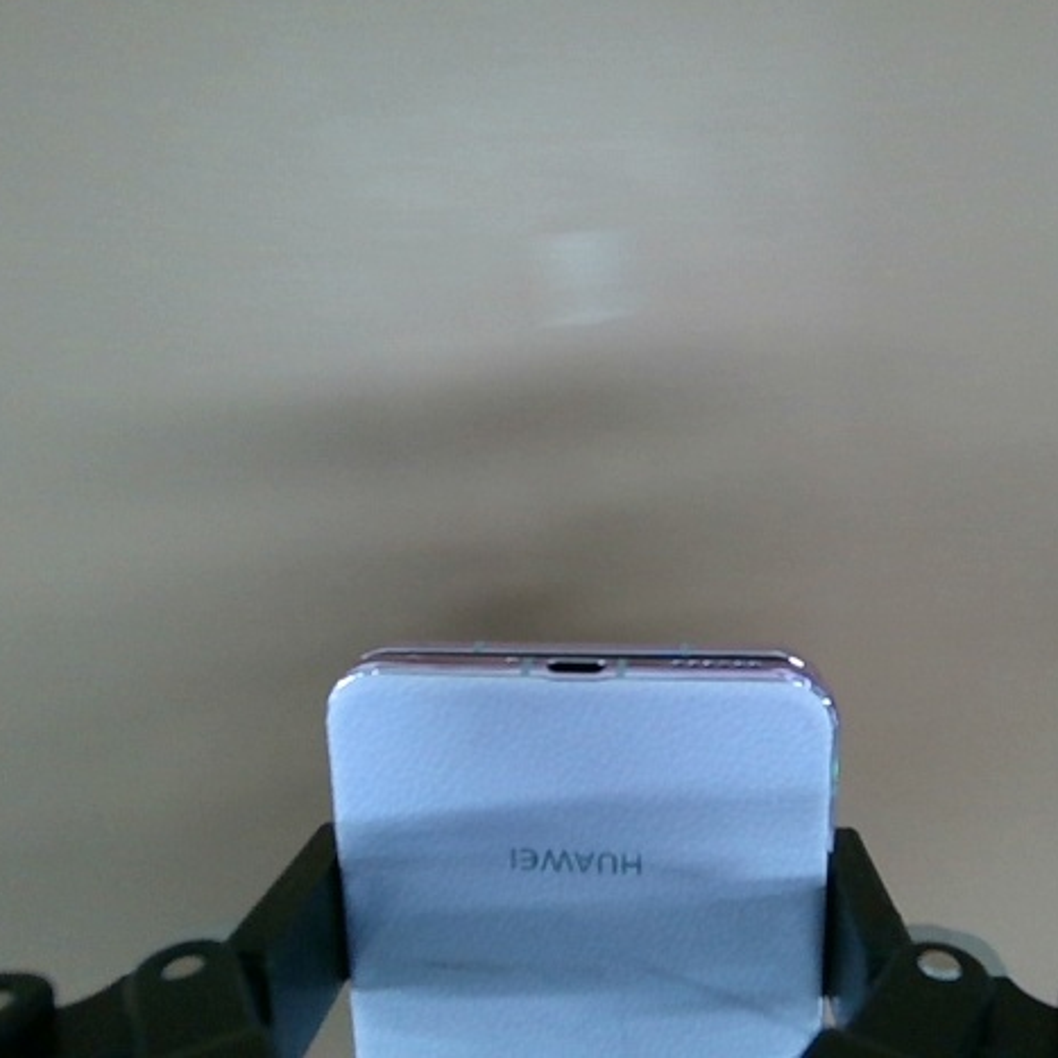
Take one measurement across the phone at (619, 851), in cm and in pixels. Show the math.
Real size ~ 7.3 cm
Opposite edges: (338, 851), (828, 851)
Size in pixels = 828 - 338 = 490 px
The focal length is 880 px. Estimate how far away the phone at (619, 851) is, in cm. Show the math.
Depth = focal length * real size / size in pixels = 880 * 7.3 / 490 = 13.1 cm
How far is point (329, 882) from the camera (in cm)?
13.7
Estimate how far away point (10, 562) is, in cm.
30.4
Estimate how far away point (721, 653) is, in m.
0.135
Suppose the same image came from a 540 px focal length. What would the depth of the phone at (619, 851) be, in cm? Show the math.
Depth = focal length * real size / size in pixels = 540 * 7.3 / 490 = 8.0 cm
